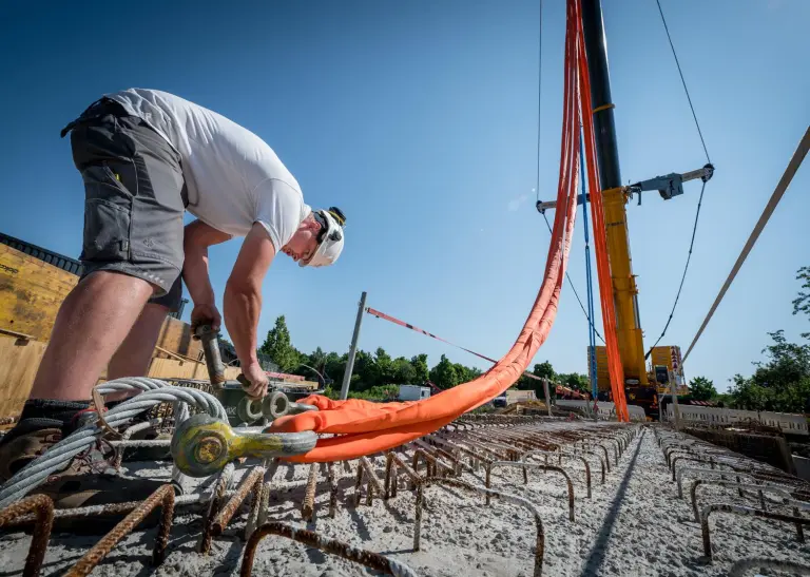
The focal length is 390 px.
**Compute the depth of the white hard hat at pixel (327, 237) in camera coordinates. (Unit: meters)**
1.519 meters

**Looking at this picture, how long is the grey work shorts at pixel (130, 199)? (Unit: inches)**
20.8 inches

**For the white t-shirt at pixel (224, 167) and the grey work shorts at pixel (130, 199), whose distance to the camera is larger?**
the white t-shirt

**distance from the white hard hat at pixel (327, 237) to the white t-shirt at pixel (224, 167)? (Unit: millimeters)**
477 millimeters

